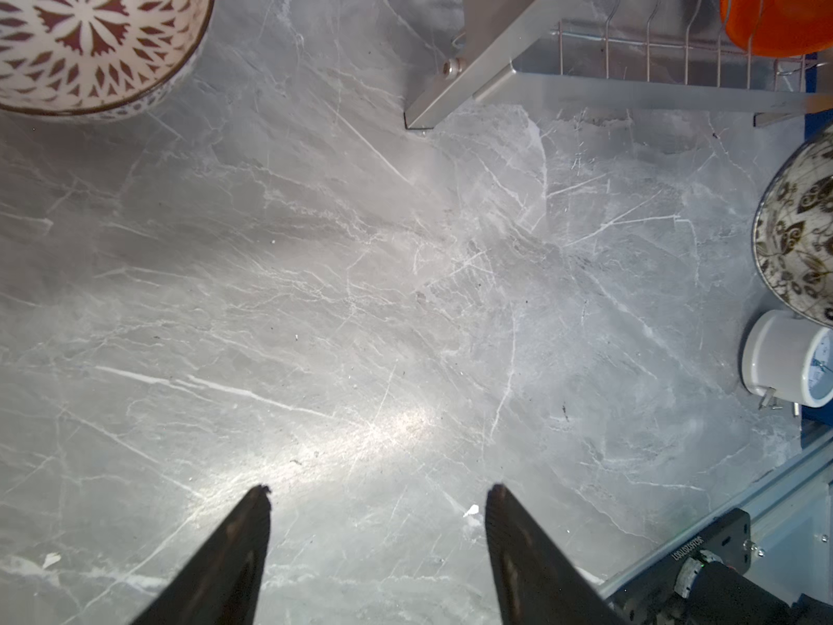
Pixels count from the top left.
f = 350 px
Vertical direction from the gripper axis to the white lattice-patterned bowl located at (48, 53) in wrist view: up
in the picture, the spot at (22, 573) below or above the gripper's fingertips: below
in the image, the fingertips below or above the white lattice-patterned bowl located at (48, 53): below
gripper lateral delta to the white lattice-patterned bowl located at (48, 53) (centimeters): 13.8 to the left
